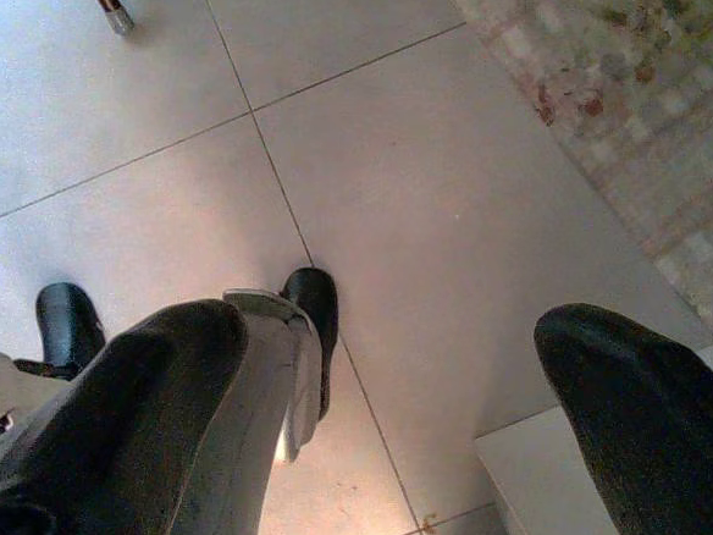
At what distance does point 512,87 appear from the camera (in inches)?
24.51

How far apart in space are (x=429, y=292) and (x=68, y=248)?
46.2 centimetres

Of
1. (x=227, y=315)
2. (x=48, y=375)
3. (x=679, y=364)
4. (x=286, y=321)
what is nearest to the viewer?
(x=679, y=364)

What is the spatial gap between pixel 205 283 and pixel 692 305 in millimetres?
620

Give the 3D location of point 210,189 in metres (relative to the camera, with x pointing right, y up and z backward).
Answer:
(-0.184, 0.098, -0.622)

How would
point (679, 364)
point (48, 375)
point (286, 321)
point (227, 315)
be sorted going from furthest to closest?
point (48, 375)
point (286, 321)
point (227, 315)
point (679, 364)

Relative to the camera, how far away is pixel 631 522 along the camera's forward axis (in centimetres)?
7.8

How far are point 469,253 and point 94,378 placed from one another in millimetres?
588

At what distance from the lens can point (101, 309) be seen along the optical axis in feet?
2.062

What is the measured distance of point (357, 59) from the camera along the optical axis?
2.027 feet

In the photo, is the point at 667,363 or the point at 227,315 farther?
the point at 227,315

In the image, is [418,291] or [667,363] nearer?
[667,363]

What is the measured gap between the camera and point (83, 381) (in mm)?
67

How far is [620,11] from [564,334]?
0.687 meters

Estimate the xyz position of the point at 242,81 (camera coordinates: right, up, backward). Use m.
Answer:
(-0.143, 0.233, -0.617)

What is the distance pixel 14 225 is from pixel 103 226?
0.116 m

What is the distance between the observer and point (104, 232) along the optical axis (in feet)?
2.046

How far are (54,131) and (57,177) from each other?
59mm

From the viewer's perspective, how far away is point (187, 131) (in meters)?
0.619

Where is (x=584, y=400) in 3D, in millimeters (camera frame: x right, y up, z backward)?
(41, -24, -88)

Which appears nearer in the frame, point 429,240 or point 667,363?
point 667,363

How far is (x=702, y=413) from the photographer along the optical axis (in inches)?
2.51

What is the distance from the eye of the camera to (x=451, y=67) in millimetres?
621
